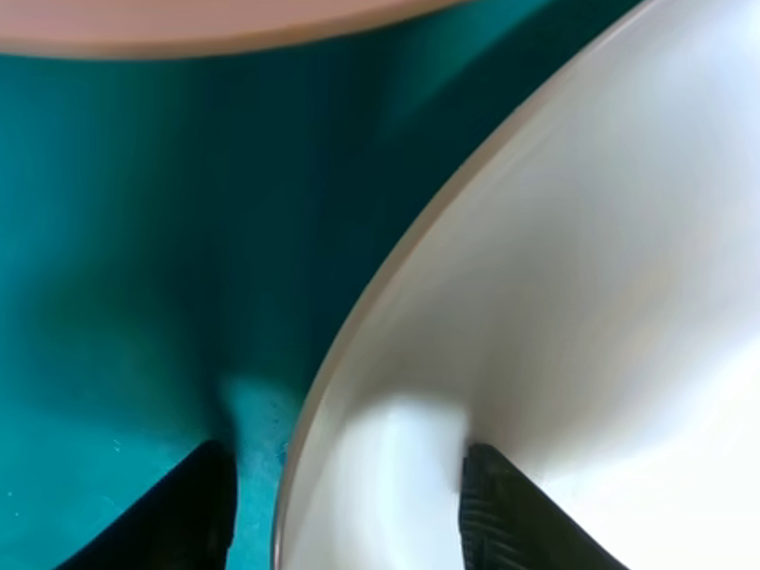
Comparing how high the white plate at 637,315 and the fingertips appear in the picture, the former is higher.
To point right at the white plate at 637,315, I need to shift 4.6 cm right and 2.4 cm up.
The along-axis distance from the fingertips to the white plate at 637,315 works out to 0.9 cm.
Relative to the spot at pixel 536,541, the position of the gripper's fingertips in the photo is higher.
